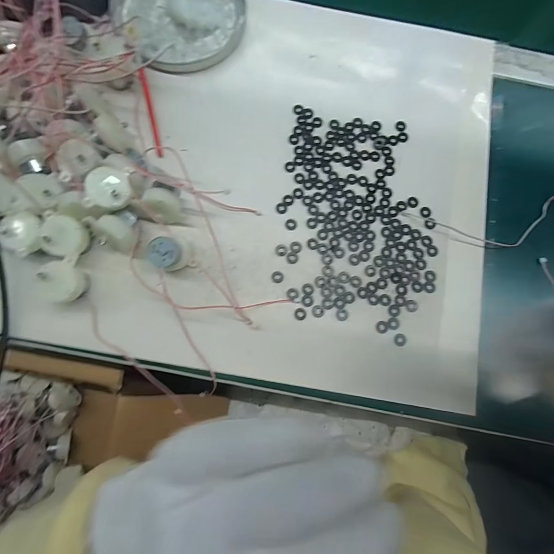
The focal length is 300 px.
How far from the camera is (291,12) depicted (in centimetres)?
30.1

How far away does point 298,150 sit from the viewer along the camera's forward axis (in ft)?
0.942

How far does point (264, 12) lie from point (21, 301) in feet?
1.152

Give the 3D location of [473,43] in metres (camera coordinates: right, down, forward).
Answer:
(0.209, -0.248, 0.317)

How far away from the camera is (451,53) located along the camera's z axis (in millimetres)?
313

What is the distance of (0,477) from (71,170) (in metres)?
0.400

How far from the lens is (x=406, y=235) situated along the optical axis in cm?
27.7

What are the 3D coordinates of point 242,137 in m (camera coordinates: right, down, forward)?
(-0.034, -0.136, 0.291)

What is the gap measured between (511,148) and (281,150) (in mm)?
227

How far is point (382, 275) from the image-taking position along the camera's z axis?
0.270 metres

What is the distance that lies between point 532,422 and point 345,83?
0.338 meters

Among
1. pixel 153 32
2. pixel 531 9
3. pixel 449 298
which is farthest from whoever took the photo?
pixel 531 9

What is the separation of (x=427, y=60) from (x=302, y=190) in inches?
7.86

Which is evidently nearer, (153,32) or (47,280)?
(47,280)

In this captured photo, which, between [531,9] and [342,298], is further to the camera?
[531,9]

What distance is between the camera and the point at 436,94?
30.5 centimetres

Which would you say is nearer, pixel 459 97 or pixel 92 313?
pixel 92 313

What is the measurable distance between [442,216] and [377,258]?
0.253ft

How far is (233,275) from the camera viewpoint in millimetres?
266

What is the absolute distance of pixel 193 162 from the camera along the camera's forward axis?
0.280 m

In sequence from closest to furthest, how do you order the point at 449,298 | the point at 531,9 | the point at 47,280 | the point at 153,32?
1. the point at 47,280
2. the point at 449,298
3. the point at 153,32
4. the point at 531,9

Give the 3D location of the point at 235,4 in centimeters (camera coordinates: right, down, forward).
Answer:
(-4.2, -27.6, 30.2)

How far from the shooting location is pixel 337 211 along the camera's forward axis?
279 mm
